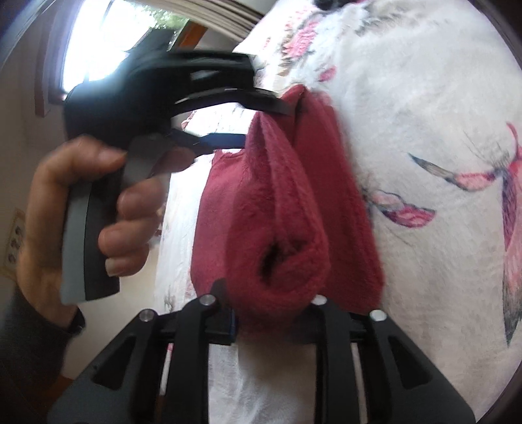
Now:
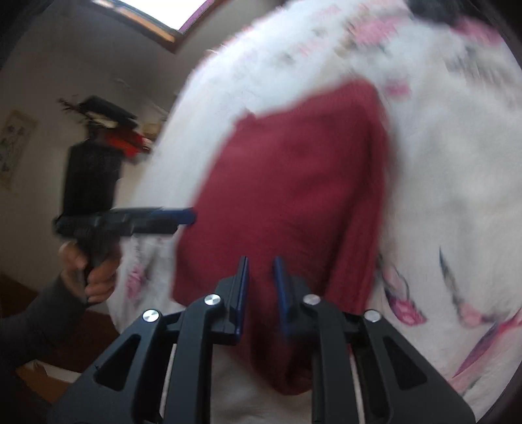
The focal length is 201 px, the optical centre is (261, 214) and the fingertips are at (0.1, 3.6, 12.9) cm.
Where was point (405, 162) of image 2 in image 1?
[349, 115]
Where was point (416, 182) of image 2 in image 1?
[364, 121]
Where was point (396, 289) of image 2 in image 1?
[391, 205]
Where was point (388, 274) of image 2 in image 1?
[377, 198]
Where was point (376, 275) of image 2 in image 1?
[368, 205]
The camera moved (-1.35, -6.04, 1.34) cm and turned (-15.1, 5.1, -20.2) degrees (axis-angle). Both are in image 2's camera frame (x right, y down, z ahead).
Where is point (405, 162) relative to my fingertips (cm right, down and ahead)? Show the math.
Same point in image 1: (349, 115)
Lens distortion: noticeable, but triangulation still works here
Corrected for the turn = (349, 115) rotated by (15.1, -5.1, 20.2) degrees = (382, 87)
Parallax in y = 87 - 162 = -75 px
Pixels from centre = 87 - 214 = -127 px
Depth = (focal length * move down - pixels from centre * move ahead) / parallax = (201 * (-6.04) - (-127) * 1.34) / (-75) = (-1214.04 - (-170.18)) / (-75) = -1043.86 / (-75) = 13.9 cm
Right of the camera: about 12.6 cm
Down from the camera: about -4.5 cm
Offset = (right, down, depth) - fingertips = (12.6, -4.5, 13.9) - (0.1, 3.6, 12.9) = (12.5, -8.1, 1.0) cm
Between the fingers? no
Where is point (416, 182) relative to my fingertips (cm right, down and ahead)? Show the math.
Same point in image 1: (364, 121)
Lens distortion: noticeable, but triangulation still works here
Corrected for the turn = (364, 121) rotated by (15.1, -5.1, 20.2) degrees = (393, 100)
Parallax in y = 100 - 182 = -82 px
Pixels from centre = 100 - 214 = -114 px
Depth = (focal length * move down - pixels from centre * move ahead) / parallax = (201 * (-6.04) - (-114) * 1.34) / (-82) = (-1214.04 - (-152.76)) / (-82) = -1061.28 / (-82) = 12.9 cm
Right of the camera: about 12.8 cm
Down from the camera: about -2.6 cm
Offset = (right, down, depth) - fingertips = (12.8, -2.6, 12.9) - (0.1, 3.6, 12.9) = (12.7, -6.2, 0.0) cm
Between the fingers? no
